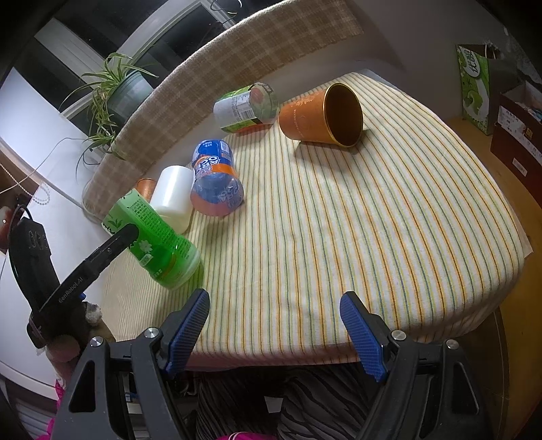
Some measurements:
closest to cam between pixel (x=117, y=281) and pixel (x=193, y=378)? Use a full sentence.
Between pixel (x=117, y=281) and pixel (x=193, y=378), the one that comes first in depth is pixel (x=193, y=378).
closest to cam between pixel (x=413, y=276) and pixel (x=363, y=152)? Use a full sentence.
Between pixel (x=413, y=276) and pixel (x=363, y=152), the one that comes first in depth is pixel (x=413, y=276).
closest to cam between pixel (x=116, y=287) and pixel (x=425, y=201)? Use a full sentence.
Between pixel (x=116, y=287) and pixel (x=425, y=201), the one that comes first in depth is pixel (x=425, y=201).
Can you tell how far pixel (x=164, y=247) is from the camera? Use a full sentence.
Pixel (x=164, y=247) sits 7.7 in from the camera.
Say how far pixel (x=164, y=247) is from pixel (x=425, y=201). Use a full sentence.
The Euclidean distance from pixel (x=164, y=247) to pixel (x=425, y=201) measures 9.8 in.
Roughly how far is pixel (x=116, y=287) from pixel (x=117, y=281) in the actual scene? Use a full sentence.
As the crow flies, pixel (x=116, y=287) to pixel (x=117, y=281) is 0.8 in.
